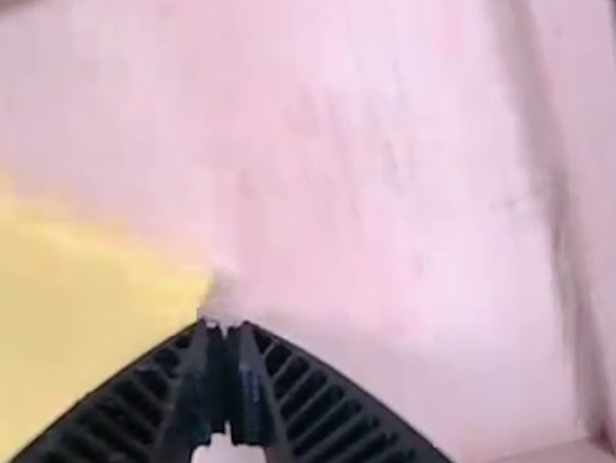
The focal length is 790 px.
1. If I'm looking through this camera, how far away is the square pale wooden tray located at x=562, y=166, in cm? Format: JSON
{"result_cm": 12.0}
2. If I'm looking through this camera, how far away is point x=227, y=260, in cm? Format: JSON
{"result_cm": 12.3}
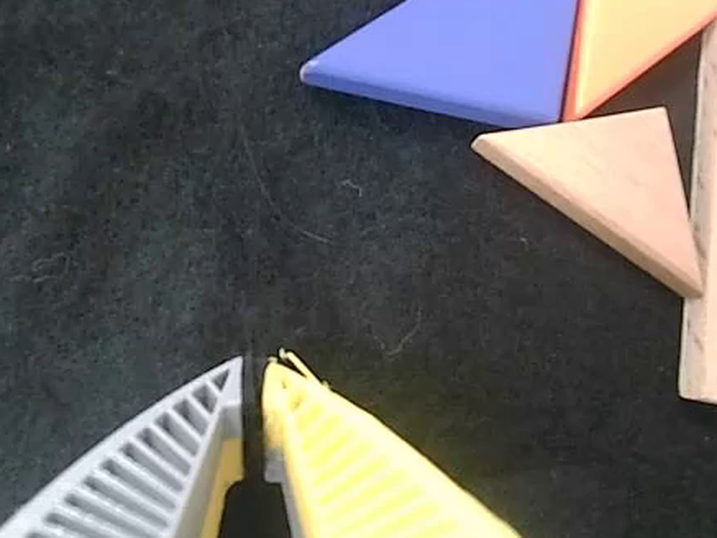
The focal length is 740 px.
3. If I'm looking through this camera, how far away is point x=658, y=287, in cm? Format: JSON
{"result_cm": 14.5}
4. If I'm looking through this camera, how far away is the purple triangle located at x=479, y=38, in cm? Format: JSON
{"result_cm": 13.9}
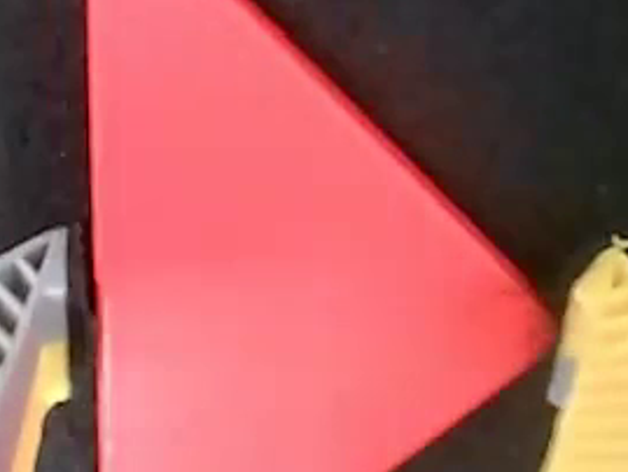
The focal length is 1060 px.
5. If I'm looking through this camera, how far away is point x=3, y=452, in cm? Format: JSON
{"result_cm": 9.6}
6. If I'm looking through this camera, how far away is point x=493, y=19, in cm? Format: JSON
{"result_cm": 9.9}
